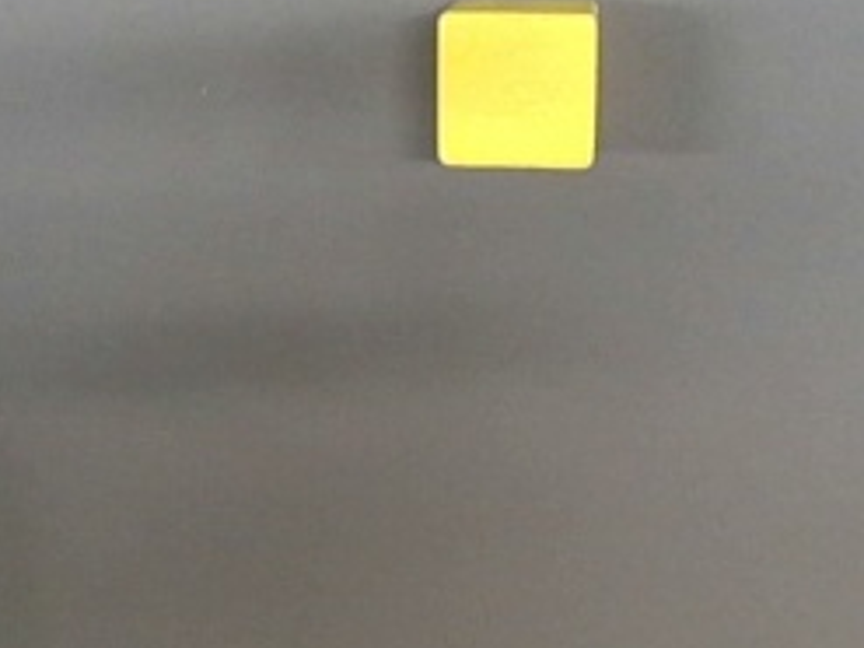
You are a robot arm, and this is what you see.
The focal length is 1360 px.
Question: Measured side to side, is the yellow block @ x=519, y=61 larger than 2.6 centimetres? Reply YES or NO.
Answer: YES

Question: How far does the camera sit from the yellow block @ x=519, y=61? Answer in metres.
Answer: roughly 0.428 metres

